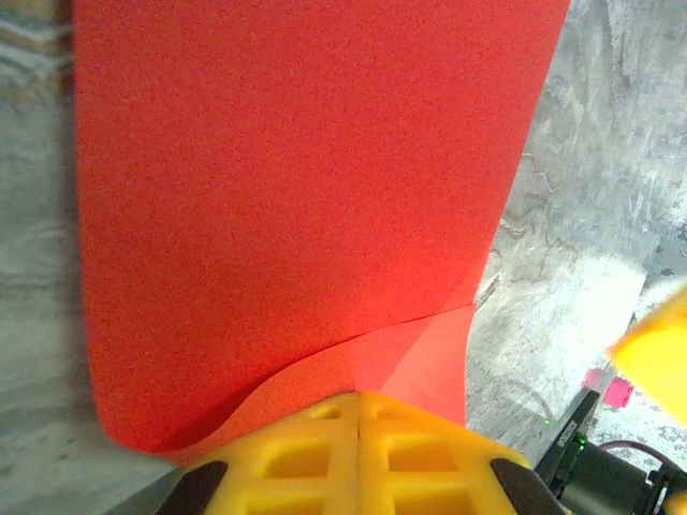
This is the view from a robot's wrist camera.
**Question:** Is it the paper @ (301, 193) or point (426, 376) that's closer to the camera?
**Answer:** The paper @ (301, 193), by the look of it.

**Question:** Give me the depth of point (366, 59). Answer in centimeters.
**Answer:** Estimated at 6.4 cm.

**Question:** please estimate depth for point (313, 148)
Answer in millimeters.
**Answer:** It's roughly 62 mm from the lens.

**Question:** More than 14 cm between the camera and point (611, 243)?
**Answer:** yes

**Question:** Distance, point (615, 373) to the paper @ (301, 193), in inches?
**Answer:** approx 26.6 in

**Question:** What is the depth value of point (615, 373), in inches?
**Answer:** That's 23.2 in.

